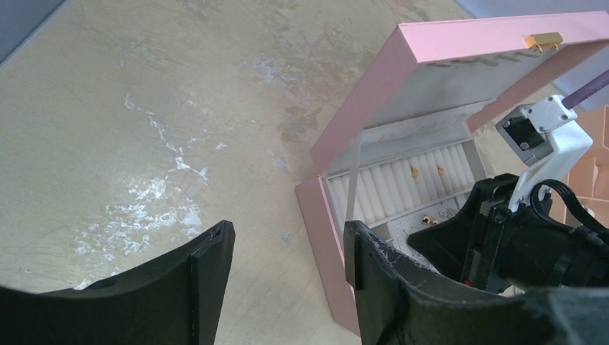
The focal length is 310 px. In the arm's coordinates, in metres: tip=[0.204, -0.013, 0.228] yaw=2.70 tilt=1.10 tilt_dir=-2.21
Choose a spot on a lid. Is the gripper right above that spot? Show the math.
Lid: at (451, 55)
Spot straight below the gripper: (233, 239)
Error right in the image ≈ 0.086 m
Error up in the image ≈ 0.097 m
Image right, in the arm's axes = (cos(yaw), sin(yaw)) = (cos(2.70), sin(2.70)) = (-0.904, 0.427)
Image up, in the arm's axes = (-sin(yaw), cos(yaw)) = (-0.427, -0.904)
Move = error right · image right + error up · image up = 0.086 · (-0.904, 0.427) + 0.097 · (-0.427, -0.904) = (-0.119, -0.051) m
Target = tip + move = (0.204, -0.013) + (-0.119, -0.051) = (0.085, -0.064) m
Length of the move = √((-0.119)² + (-0.051)²) = 0.129 m
Lined up (within 0.02 m)? 0.129 ≥ 0.02, so no
